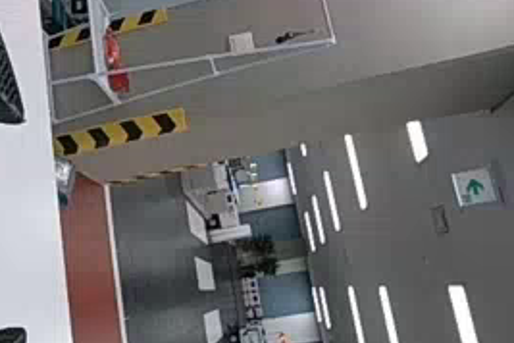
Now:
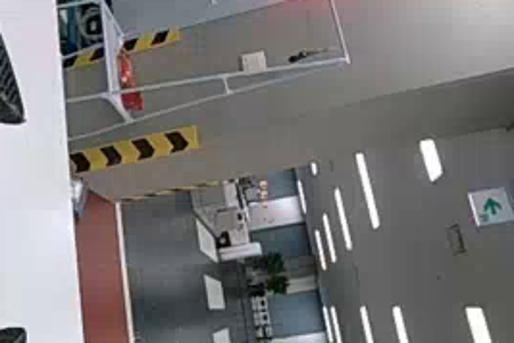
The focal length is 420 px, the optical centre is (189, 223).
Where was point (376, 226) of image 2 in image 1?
[363, 207]
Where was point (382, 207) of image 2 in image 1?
[369, 188]
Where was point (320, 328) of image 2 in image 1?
[309, 308]
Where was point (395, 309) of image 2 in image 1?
[381, 288]
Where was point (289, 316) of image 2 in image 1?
[279, 297]
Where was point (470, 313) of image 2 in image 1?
[452, 291]
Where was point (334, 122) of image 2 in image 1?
[320, 103]
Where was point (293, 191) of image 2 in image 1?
[283, 173]
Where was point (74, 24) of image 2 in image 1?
[59, 2]
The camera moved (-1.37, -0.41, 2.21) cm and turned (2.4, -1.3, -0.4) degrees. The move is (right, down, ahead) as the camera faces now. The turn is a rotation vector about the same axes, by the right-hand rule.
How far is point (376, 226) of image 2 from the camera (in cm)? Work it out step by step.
Match in image 1: (363, 207)
Lens distortion: small
Corrected for the turn = (363, 207) rotated by (-2.4, 1.3, 0.4) degrees = (374, 226)
Disparity in x = 374 - 376 = -2 px, too small to triangulate
Depth by eye: about 625.5 cm
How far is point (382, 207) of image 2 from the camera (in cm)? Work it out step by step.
Match in image 1: (369, 188)
Lens distortion: small
Corrected for the turn = (369, 188) rotated by (-2.4, 1.3, 0.4) degrees = (380, 207)
Disparity in x = 380 - 382 = -2 px, too small to triangulate
Depth by eye: about 580.2 cm
